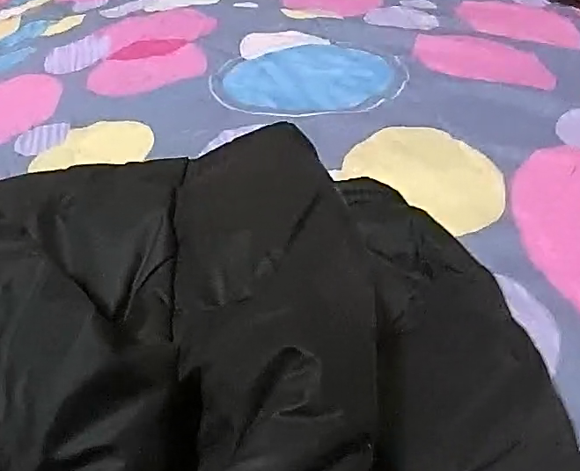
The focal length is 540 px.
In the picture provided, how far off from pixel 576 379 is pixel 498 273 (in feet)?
0.219

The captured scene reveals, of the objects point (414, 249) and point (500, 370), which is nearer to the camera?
point (500, 370)

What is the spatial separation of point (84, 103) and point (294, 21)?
0.799 feet

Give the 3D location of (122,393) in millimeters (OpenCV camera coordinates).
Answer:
(-36, 34, 110)

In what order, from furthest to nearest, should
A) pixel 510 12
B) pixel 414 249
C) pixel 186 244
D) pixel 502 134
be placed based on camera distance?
pixel 510 12
pixel 502 134
pixel 414 249
pixel 186 244

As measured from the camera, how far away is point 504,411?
150mm

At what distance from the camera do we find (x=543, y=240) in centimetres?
27.7

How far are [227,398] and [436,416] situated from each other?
67mm

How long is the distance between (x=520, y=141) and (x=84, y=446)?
1.114ft

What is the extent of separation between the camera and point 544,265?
10.37 inches

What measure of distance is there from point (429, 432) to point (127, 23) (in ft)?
1.998

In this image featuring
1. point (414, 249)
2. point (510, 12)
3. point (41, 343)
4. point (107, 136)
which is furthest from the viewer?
point (510, 12)

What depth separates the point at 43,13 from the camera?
0.770 meters

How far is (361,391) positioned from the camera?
0.370 ft

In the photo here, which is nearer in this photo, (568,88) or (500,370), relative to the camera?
(500,370)

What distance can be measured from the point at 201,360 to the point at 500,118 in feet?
1.076

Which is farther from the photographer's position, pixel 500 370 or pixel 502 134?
pixel 502 134

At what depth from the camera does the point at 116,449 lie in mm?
103

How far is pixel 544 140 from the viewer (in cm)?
35.1

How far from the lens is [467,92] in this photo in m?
0.404

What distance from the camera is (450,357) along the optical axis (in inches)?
6.50

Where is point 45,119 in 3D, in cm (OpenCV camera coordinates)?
(-20.8, -11.2, 44.1)

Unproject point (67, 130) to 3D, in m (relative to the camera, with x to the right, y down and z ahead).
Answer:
(-0.177, -0.094, 0.418)
